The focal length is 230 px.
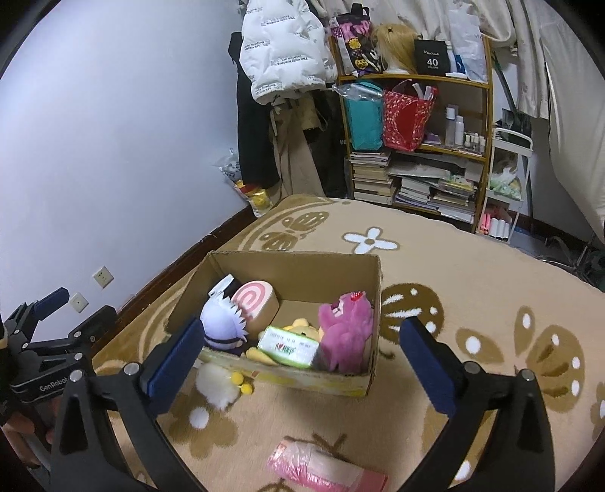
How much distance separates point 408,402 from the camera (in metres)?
0.220

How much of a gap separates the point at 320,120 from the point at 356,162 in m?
0.298

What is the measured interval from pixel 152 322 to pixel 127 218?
0.779 metres

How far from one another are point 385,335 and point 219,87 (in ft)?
4.426

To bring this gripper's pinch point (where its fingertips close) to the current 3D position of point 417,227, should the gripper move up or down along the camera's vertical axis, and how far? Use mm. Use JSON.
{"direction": "up", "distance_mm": 88}

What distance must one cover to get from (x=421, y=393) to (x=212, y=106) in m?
1.383

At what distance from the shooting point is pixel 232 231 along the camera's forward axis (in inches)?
54.35

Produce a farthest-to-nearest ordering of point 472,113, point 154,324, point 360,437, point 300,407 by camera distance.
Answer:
point 472,113 > point 154,324 > point 300,407 > point 360,437

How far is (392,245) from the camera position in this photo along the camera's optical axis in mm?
430

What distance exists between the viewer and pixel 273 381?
0.827 feet

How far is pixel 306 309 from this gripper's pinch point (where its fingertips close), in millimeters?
230

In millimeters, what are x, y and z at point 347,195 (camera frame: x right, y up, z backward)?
(253, 312, -1260)

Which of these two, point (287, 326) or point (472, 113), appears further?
point (472, 113)

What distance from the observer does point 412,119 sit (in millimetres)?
741

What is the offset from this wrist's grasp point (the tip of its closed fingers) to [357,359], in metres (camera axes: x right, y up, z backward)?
(0.065, -0.092, -0.122)

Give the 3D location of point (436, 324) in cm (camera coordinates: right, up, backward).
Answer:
(19.5, -10.6, -28.6)

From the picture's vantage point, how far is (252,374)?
253mm

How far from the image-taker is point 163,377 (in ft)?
0.212

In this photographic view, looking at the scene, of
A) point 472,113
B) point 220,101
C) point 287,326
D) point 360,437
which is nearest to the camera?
point 360,437

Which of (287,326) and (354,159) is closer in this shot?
(287,326)

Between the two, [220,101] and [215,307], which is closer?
[215,307]

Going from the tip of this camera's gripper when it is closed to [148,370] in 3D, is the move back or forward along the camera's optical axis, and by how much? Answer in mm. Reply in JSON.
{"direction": "back", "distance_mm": 67}

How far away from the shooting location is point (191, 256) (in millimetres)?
1216

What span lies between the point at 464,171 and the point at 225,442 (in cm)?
124.6

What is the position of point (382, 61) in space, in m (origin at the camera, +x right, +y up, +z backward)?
(0.360, 0.854, -0.746)

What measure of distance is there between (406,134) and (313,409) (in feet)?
3.176

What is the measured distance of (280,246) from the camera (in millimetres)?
505
